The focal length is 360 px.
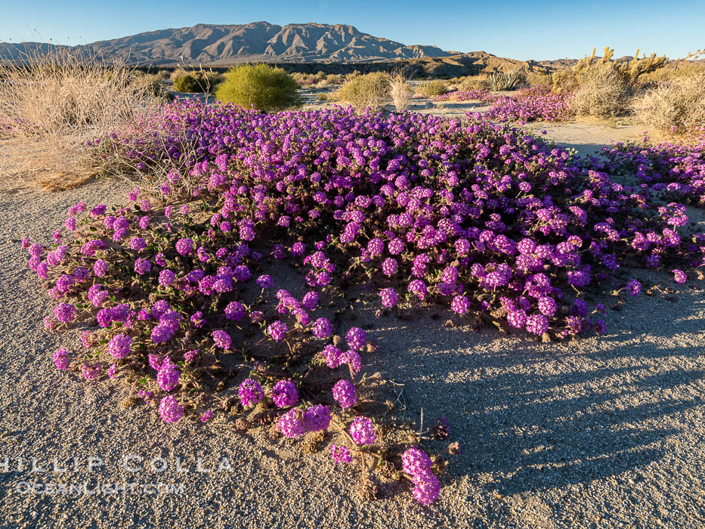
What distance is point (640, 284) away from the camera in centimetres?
397

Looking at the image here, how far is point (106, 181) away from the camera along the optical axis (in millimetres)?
6555

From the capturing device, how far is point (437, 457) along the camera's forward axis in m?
2.31

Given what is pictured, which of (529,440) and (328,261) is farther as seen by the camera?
(328,261)

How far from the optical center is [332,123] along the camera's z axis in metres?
6.54

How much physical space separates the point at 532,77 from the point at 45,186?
24826 millimetres

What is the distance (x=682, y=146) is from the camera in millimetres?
7944

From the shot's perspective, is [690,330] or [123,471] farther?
[690,330]

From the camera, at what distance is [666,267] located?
4.52m

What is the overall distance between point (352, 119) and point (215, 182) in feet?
10.7

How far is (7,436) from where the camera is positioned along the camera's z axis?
2418 mm

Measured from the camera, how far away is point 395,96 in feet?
48.1

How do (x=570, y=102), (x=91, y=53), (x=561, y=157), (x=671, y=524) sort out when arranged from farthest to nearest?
1. (x=570, y=102)
2. (x=91, y=53)
3. (x=561, y=157)
4. (x=671, y=524)

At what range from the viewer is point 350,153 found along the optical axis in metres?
5.03

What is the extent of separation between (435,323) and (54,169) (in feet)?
24.4

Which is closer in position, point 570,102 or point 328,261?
point 328,261

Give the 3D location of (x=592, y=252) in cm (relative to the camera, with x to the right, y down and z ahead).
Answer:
(272, -14, 423)

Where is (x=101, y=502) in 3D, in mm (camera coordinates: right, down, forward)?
(-1478, 1402, 2091)

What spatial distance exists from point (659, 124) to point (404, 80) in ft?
32.5

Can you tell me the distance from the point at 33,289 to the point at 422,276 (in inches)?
165

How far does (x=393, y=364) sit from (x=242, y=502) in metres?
1.49

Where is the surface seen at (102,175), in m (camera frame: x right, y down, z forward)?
(-4.64, -1.64, 6.59)

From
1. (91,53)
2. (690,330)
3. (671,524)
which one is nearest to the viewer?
(671,524)
